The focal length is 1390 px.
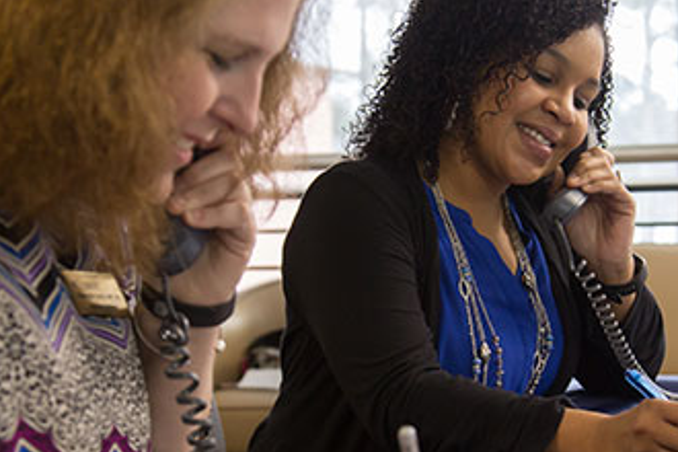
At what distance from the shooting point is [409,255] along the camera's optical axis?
6.51 ft

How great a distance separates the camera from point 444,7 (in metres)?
2.29

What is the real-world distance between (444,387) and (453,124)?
0.61 m

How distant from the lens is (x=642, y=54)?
8.83m

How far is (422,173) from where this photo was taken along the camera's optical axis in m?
2.20

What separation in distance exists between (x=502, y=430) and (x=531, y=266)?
63 cm

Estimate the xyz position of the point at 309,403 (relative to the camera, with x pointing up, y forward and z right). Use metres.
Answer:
(-0.26, 2.05, -0.04)

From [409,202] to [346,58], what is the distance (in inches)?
279

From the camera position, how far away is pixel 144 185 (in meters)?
0.98

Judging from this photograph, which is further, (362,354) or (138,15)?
(362,354)

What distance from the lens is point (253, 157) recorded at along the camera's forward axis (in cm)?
125

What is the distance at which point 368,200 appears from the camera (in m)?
2.01

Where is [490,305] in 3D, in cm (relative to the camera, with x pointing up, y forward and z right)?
(-12, 212, 23)

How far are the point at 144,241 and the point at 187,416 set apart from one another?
9.7 inches

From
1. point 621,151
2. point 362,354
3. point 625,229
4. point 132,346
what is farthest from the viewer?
point 621,151

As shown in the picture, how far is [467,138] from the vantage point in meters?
2.23

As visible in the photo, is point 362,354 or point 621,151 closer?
point 362,354

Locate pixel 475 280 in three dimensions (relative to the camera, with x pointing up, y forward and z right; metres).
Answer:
(-0.08, 2.12, 0.21)

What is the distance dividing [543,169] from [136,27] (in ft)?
4.52

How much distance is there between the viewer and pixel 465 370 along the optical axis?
6.70 ft

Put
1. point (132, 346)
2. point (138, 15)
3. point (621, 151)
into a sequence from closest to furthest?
point (138, 15) < point (132, 346) < point (621, 151)

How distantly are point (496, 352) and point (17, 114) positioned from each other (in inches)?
50.1
